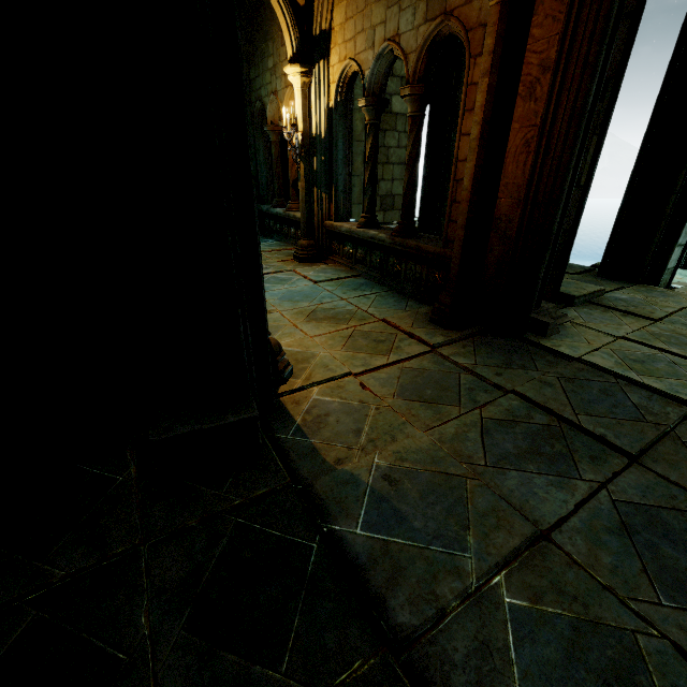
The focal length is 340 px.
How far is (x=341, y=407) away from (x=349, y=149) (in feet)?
17.4

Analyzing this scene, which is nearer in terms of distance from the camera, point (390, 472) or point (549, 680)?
point (549, 680)

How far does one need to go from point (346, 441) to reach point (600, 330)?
345 centimetres

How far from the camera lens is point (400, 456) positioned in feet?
7.19

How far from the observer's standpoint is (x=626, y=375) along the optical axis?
10.1ft

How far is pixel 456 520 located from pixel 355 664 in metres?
0.80

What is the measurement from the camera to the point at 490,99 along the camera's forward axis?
10.2 ft

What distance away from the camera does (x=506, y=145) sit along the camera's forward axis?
3342 millimetres

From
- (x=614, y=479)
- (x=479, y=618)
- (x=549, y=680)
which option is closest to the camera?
(x=549, y=680)

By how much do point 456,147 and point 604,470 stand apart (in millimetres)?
3544

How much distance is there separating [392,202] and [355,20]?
25.2 feet

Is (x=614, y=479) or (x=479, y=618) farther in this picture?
(x=614, y=479)

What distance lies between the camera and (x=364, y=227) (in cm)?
580

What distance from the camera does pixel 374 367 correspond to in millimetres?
3268

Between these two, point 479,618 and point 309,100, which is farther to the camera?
point 309,100

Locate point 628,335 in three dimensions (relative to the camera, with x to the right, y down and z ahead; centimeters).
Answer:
(314, -9, 378)

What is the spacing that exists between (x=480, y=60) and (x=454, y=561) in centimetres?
443

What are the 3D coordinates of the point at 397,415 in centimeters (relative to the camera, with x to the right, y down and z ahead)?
(41, 55, 262)

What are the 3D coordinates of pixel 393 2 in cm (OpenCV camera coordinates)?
(62, -424, 427)

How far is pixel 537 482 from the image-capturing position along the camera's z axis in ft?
6.79

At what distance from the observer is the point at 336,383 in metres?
3.01

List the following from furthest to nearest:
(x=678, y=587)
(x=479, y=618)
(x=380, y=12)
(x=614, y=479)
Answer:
(x=380, y=12)
(x=614, y=479)
(x=678, y=587)
(x=479, y=618)

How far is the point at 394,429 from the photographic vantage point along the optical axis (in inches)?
97.7
